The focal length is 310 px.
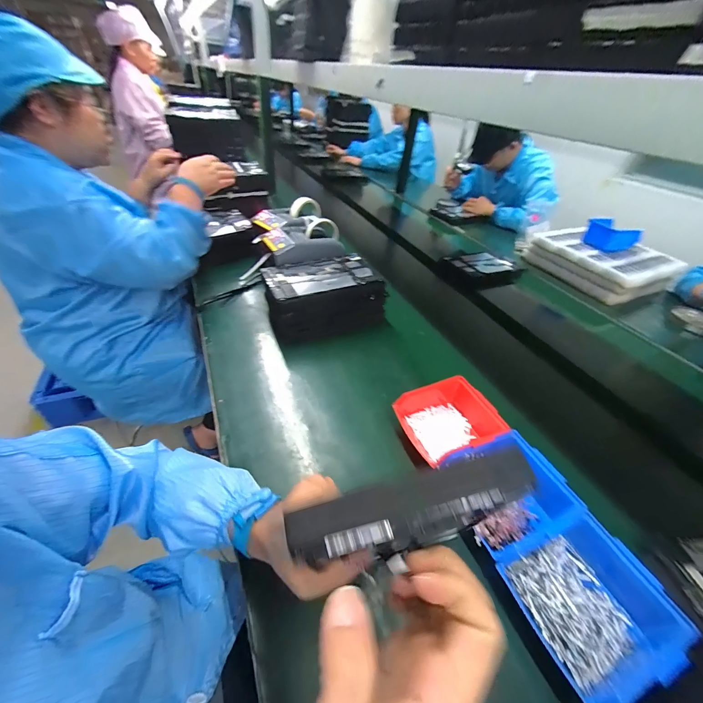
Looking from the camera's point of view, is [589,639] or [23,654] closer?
[23,654]

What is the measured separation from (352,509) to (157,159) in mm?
1163

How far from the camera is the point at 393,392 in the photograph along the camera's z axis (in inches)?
23.15

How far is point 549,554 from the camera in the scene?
1.237 ft

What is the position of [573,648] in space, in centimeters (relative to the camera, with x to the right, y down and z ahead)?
(22.2, 29.8, 30.7)

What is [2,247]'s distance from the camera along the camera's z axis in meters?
0.60

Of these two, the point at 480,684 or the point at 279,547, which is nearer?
the point at 480,684

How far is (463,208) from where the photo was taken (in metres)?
1.46

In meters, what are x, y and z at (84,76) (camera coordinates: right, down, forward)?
(-0.533, -0.548, 0.611)

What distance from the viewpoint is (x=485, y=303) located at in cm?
90.6

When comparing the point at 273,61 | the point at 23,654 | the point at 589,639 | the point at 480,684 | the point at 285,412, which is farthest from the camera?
the point at 273,61

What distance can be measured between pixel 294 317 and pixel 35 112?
23.86 inches

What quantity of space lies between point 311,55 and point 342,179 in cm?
115.3

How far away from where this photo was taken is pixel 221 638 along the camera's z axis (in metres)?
0.40

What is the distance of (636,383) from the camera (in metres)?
1.09

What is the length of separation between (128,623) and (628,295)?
1299 mm

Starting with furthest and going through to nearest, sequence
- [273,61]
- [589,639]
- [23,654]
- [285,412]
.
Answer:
1. [273,61]
2. [285,412]
3. [589,639]
4. [23,654]

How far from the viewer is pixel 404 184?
5.352 ft

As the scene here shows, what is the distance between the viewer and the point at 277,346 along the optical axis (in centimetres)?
63.5

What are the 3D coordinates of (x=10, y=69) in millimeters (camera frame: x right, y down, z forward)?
(-608, -503, 546)

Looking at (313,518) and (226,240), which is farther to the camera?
(226,240)

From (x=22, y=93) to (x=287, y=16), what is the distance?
71.3cm

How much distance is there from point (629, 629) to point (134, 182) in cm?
139.9
